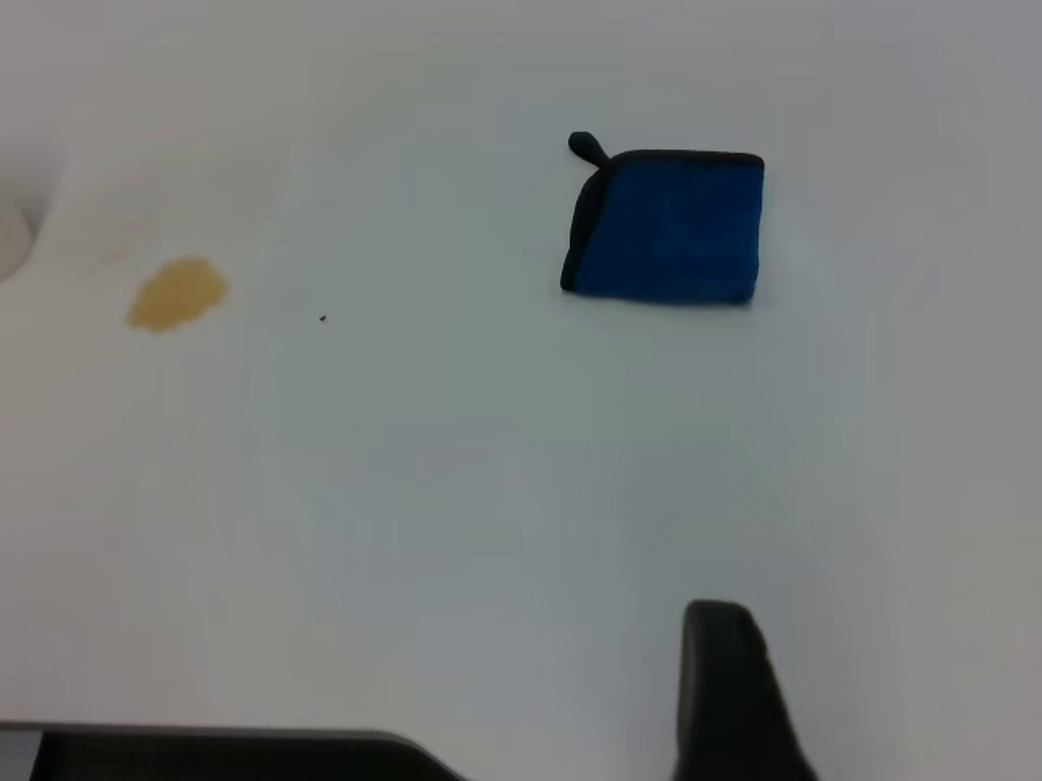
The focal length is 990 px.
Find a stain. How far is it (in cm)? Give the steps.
Position in the image: (186, 288)
Endpoints: (131, 326), (214, 269)
Span in pixels = √((214 − 131)² + (326 − 269)²) = 101 px
Physical span ≈ 6.1 cm
Distance from the camera = focal length × physical span / span in pixels = 990 × 6.1 / 101 = 59.8 cm
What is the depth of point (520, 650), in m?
0.48
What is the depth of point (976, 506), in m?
0.51
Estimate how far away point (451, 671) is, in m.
0.48
